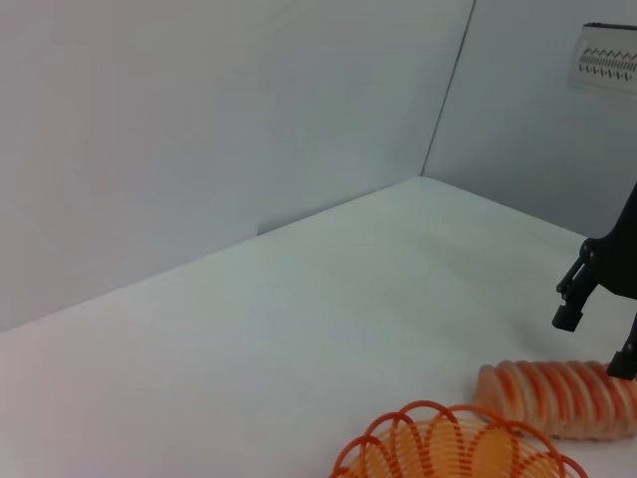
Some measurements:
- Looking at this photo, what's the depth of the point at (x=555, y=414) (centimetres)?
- Somewhere near 40.8 cm.
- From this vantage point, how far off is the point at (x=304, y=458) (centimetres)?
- 37.2 cm from the camera.
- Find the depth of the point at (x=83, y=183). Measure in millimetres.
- 421 mm or so.
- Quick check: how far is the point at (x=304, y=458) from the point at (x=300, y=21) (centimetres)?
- Roughly 35.9 cm in a straight line.
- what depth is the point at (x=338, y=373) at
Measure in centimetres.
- Estimated at 45.1 cm.
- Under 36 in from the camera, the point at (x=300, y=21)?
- yes
